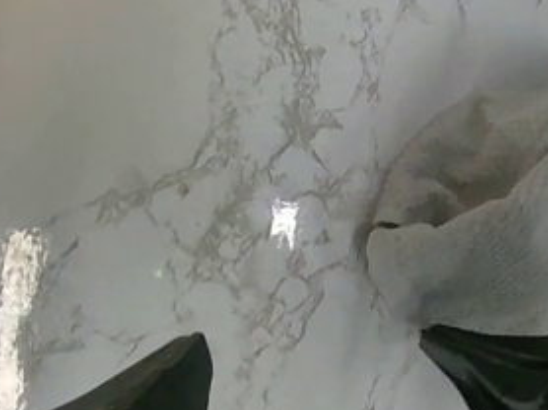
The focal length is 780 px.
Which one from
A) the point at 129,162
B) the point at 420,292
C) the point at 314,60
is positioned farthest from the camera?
the point at 420,292

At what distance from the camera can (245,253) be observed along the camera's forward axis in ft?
1.094

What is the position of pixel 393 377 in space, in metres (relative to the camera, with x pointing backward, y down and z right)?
(-0.393, 0.090, 0.062)

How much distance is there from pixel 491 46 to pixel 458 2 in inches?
1.33

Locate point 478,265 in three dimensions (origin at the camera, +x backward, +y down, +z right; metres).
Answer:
(-0.349, 0.028, 0.095)

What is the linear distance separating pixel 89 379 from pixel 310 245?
4.38 inches

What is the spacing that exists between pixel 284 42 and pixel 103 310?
132mm

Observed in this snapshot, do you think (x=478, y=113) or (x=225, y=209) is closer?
(x=225, y=209)

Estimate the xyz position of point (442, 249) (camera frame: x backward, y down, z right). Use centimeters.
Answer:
(-35.1, 2.0, 7.8)

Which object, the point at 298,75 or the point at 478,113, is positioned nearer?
the point at 298,75

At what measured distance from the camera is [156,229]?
309 mm

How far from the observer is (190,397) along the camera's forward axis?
13.7 cm

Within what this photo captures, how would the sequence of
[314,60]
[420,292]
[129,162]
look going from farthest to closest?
[420,292], [314,60], [129,162]

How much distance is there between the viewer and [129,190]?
30.1 cm

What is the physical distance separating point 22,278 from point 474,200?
21.4 centimetres

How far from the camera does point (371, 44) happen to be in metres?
0.360

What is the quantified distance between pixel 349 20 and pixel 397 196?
3.35 inches

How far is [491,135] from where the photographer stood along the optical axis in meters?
0.382

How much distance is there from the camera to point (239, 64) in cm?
32.2

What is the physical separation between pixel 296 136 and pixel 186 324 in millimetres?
93

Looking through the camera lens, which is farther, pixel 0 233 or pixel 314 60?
pixel 314 60

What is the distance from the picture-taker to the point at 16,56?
274 mm

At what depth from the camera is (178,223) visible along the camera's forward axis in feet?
1.031
